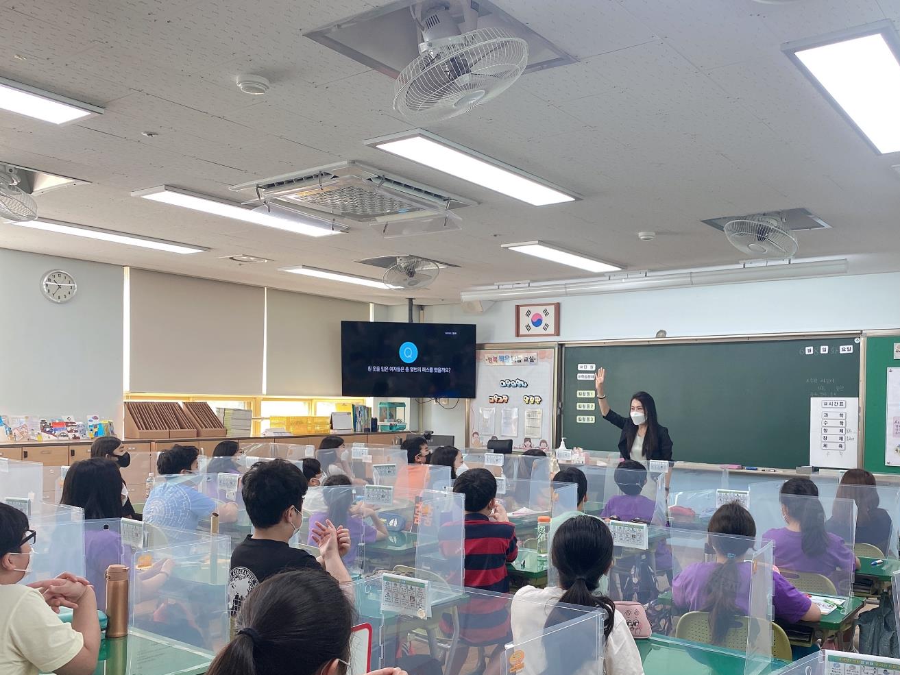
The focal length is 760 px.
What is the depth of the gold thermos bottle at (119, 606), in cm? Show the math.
Edge pixels: (118, 564), (116, 638)
True size ≈ 26.3 cm
Size in the image = √((118 − 116)² + (638 − 564)²) = 74 px
Depth = focal length × true size / size in the image = 760 × 26.3 / 74 = 270.1 cm
